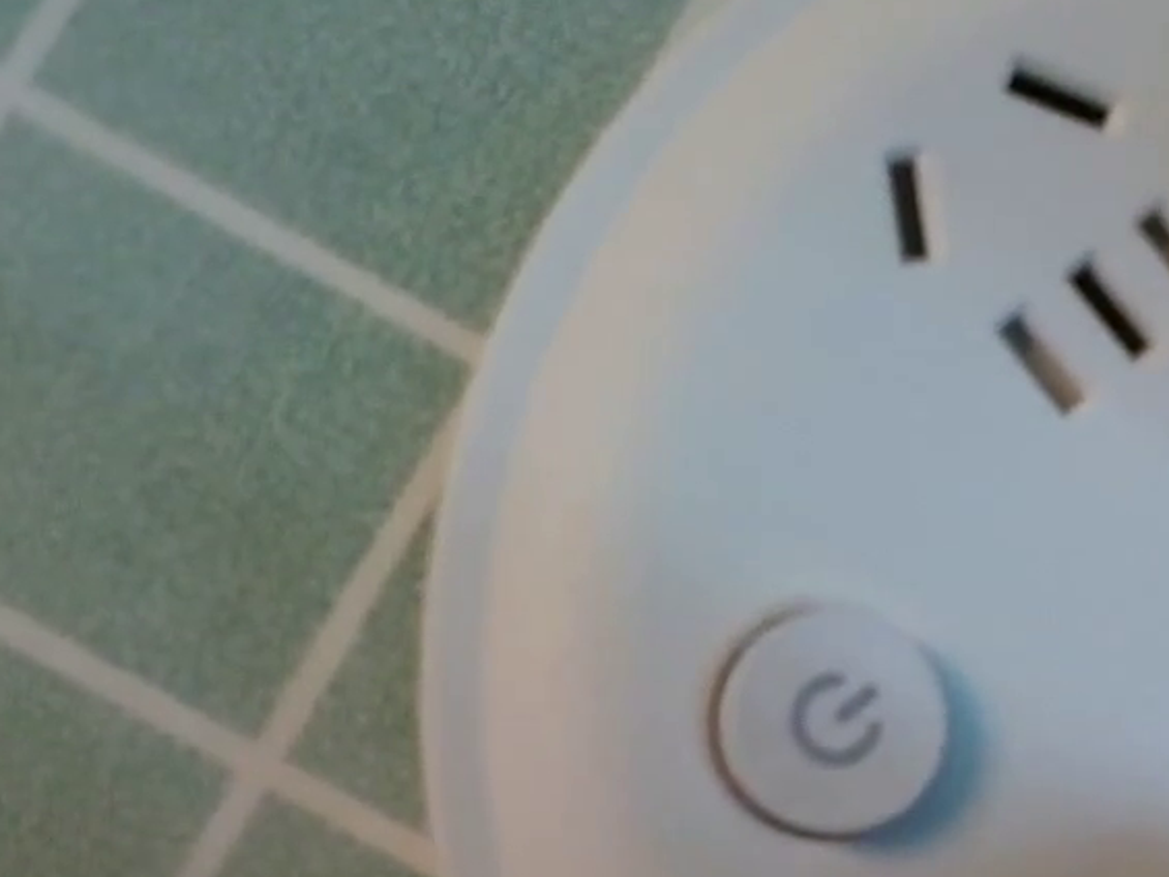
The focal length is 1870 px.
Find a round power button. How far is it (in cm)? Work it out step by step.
Position in the image: (836, 722)
Endpoints: (732, 658), (928, 789)
Span in pixels = sqrt((928 - 732)**2 + (789 - 658)**2) = 236 px
Actual span ~ 1.5 cm
Distance = focal length * actual span / span in pixels = 1870 * 1.5 / 236 = 11.9 cm
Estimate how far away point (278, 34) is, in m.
0.15
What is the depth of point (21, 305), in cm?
15.0
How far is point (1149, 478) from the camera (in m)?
0.12
